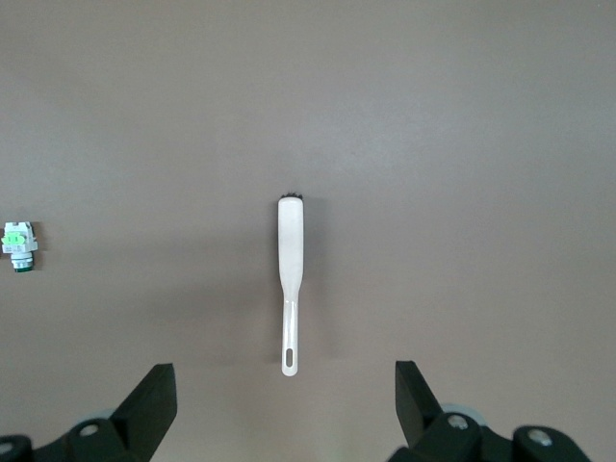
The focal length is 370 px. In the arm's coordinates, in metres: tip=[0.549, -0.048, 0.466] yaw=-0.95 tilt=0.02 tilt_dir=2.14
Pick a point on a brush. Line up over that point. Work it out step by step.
Brush: pixel (290, 204)
Spot straight below the gripper: (307, 236)
Error right in the picture ≈ -0.024 m
Error up in the picture ≈ 0.055 m
Picture right, in the arm's axes = (cos(yaw), sin(yaw)) = (cos(-0.95), sin(-0.95)) = (0.582, -0.813)
Picture up, in the arm's axes = (-sin(yaw), cos(yaw)) = (0.813, 0.582)
Move = error right × picture right + error up × picture up = -0.024 × (0.582, -0.813) + 0.055 × (0.813, 0.582) = (0.031, 0.052) m
Goal = tip + move = (0.549, -0.048) + (0.031, 0.052) = (0.580, 0.004) m
Length of the move = √(0.031² + 0.052²) = 0.061 m
Lined up already (within 0.02 m)? 0.061 ≥ 0.02, so no
